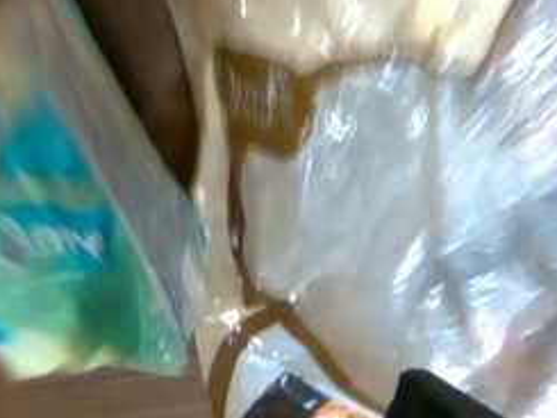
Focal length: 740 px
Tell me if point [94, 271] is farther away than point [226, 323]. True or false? False
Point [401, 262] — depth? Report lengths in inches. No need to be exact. The depth at point [401, 262] is 6 inches.
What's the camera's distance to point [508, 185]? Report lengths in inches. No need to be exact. Along the camera's viewing axis, point [508, 185] is 5 inches out.
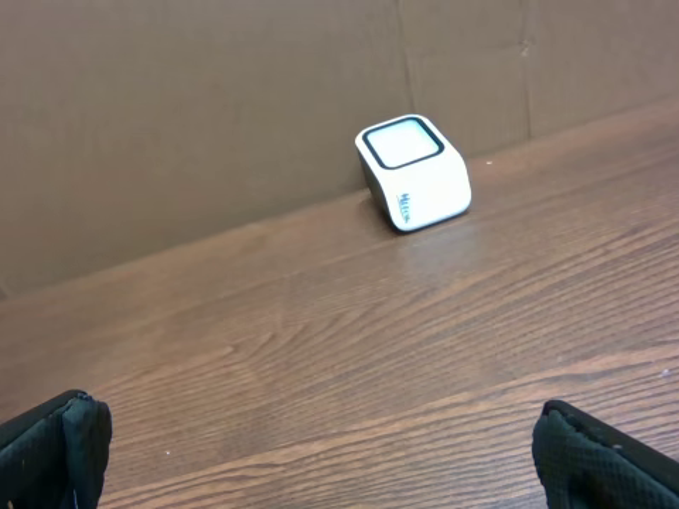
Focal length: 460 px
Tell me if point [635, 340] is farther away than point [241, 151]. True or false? False
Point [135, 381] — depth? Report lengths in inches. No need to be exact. The depth at point [135, 381] is 16 inches.
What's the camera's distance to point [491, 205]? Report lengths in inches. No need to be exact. Along the camera's viewing axis, point [491, 205] is 20 inches out.
